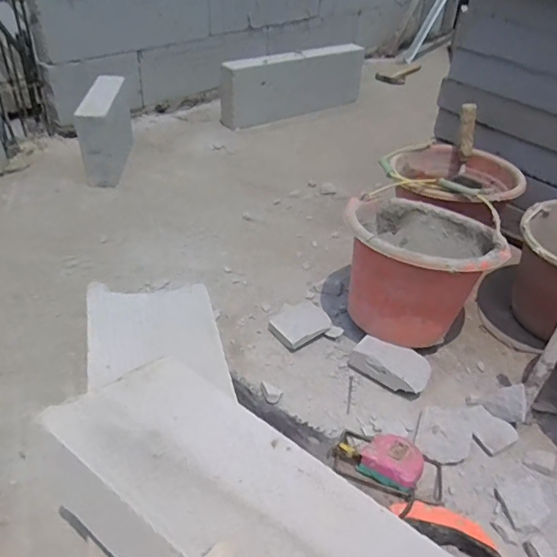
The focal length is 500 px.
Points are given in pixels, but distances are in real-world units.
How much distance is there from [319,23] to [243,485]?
2.11m

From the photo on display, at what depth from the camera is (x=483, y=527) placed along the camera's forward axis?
0.67 metres

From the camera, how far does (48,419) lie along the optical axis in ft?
1.69

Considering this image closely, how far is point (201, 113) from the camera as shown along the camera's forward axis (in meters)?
1.75

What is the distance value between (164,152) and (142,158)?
7.9 centimetres

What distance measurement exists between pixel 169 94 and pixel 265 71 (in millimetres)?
351

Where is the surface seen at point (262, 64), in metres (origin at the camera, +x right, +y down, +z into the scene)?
(-0.053, -0.696, 1.633)

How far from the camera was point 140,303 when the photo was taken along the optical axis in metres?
0.83

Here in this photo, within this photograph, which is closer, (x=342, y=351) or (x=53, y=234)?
(x=342, y=351)

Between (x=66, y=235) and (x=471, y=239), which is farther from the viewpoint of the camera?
(x=66, y=235)

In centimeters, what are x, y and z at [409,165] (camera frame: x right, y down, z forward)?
(31.0, -26.9, 119.4)

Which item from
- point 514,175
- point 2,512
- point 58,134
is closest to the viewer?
point 2,512

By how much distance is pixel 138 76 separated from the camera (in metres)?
1.62

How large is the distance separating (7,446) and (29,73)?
111.4cm

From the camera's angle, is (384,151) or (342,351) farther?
(384,151)

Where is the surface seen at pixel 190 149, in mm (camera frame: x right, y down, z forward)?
(-271, -397, 1549)

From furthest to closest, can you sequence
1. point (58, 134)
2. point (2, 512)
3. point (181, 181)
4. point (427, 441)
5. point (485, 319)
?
point (58, 134) → point (181, 181) → point (485, 319) → point (427, 441) → point (2, 512)

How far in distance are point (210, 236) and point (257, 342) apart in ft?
1.15

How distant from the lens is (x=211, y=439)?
547 millimetres

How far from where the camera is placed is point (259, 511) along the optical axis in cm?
48.4

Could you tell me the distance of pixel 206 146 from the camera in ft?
5.15

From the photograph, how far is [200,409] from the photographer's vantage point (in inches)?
23.04

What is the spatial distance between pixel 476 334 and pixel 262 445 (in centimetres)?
57.2
